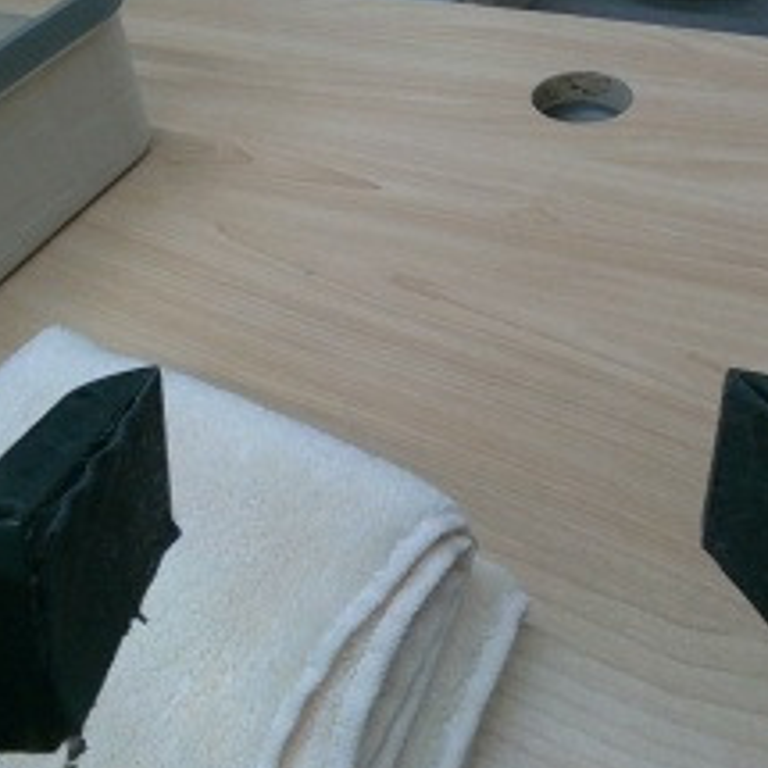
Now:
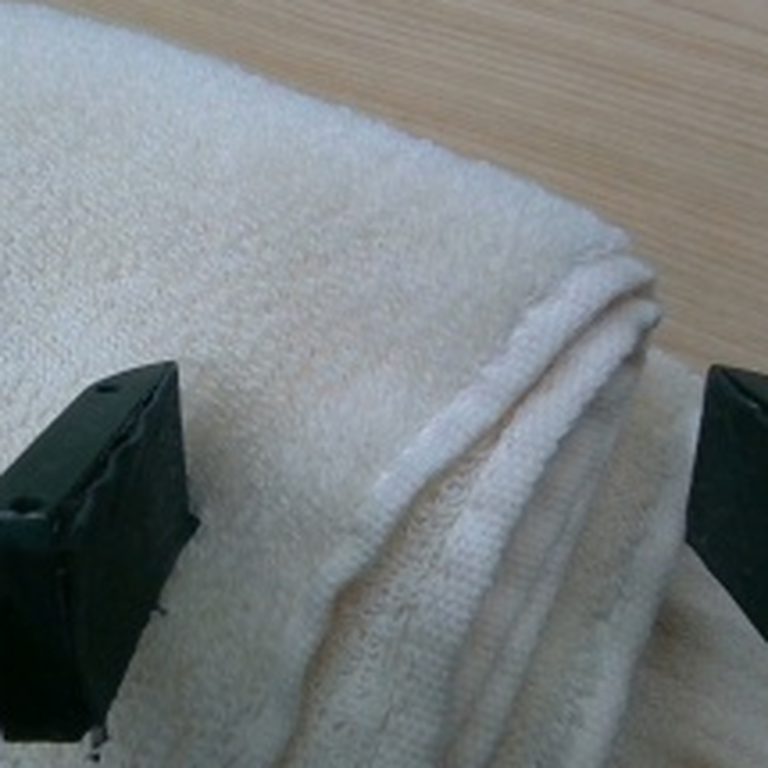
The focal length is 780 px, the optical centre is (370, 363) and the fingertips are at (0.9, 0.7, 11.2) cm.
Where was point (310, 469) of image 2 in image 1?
[287, 630]
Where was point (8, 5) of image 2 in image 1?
[112, 354]
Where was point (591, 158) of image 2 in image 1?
[465, 431]
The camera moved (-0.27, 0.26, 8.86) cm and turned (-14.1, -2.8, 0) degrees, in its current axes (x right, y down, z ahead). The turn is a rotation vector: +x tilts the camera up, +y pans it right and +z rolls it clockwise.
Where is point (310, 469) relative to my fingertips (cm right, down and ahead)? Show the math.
Same point in image 1: (287, 630)
Lens distortion: small
With the camera's turn undone = (287, 630) rotated by (14.1, 2.8, 0) degrees = (329, 428)
Shift in y = 428 - 469 = -41 px
Pixels from centre = 428 - 363 = 65 px
Depth = (focal length * move down - pixels from centre * move ahead) / shift = (780 * 0.26 - 65 * 8.86) / (-41) = (202.8 - 575.9) / (-41) = -373.1 / (-41) = 9.1 cm
Right of the camera = (x - centre x) * depth / focal length = (310 - 370) * 9.1 / 780 = -0.7 cm
Down from the camera = (y - centre y) * depth / focal length = (469 - 363) * 9.1 / 780 = 1.2 cm
Offset = (right, down, depth) - fingertips = (-0.7, 1.2, 9.1) - (0.9, 0.7, 11.2) = (-1.6, 0.5, -2.1) cm
Would closing now pinch that exact spot? yes
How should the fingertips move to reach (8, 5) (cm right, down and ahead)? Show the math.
Same point in image 1: (112, 354)
Lens distortion: small
With the camera's turn undone = (112, 354) rotated by (14.1, 2.8, 0) degrees = (146, 159)
Shift in y = 159 - 5 = 154 px
Pixels from centre = 159 - 363 = -204 px
Depth = (focal length * move down - pixels from centre * move ahead) / shift = (780 * 0.26 - (-204) * 8.86) / 154 = (202.8 - (-1807.44)) / 154 = 2010.24 / 154 = 13.1 cm
Right of the camera = (x - centre x) * depth / focal length = (8 - 370) * 13.1 / 780 = -6.1 cm
Down from the camera = (y - centre y) * depth / focal length = (5 - 363) * 13.1 / 780 = -6.0 cm
Offset = (right, down, depth) - fingertips = (-6.1, -6.0, 13.1) - (0.9, 0.7, 11.2) = (-7.0, -6.7, 1.9) cm
Would closing now pinch that exact spot? no
